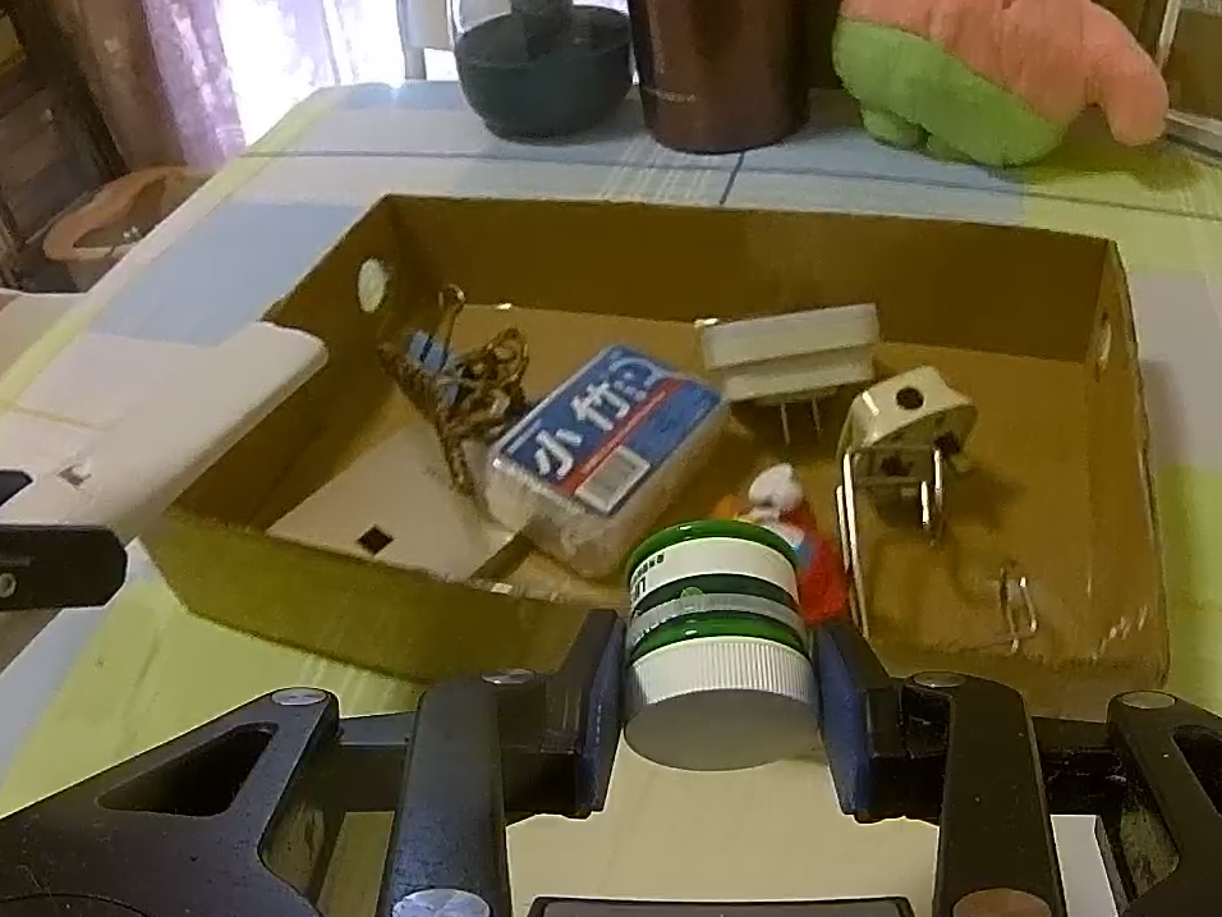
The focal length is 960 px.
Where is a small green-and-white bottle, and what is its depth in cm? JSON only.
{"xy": [715, 624], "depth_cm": 12.9}
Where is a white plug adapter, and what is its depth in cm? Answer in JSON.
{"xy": [788, 356], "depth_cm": 34.9}
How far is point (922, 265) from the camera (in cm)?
40.1
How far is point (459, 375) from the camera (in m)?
0.395
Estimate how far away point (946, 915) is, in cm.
5.8
